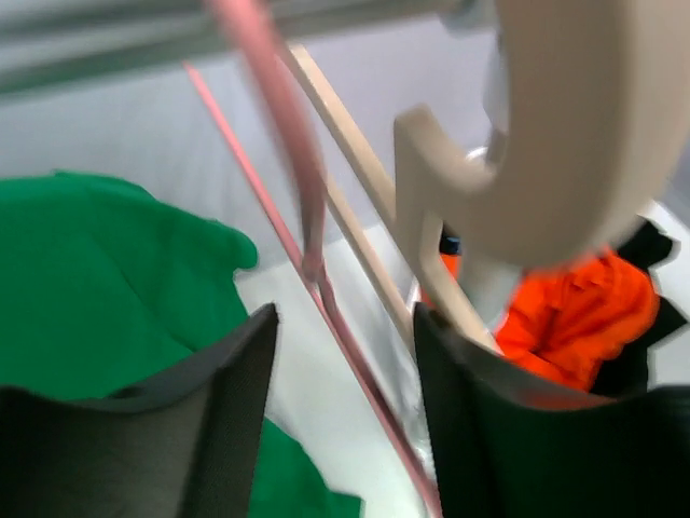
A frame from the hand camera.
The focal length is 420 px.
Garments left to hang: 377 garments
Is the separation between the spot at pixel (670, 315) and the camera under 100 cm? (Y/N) Y
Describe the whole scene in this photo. Two dark gripper fingers reach in from the bottom edge, with slim pink and beige pieces that look like hangers slanting across the view near a metal rod. Green fabric lies on the left, and a crumpled orange and black bundle of fabric is on the right. Behind them are a pale surface and a grey background.
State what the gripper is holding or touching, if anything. The fingers are apart and don't clearly grip anything, though slim pink and beige pieces pass close to them.
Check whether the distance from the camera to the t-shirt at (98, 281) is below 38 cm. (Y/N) Y
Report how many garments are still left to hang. There are 377 garments left to hang.
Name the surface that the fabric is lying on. A plain white surface
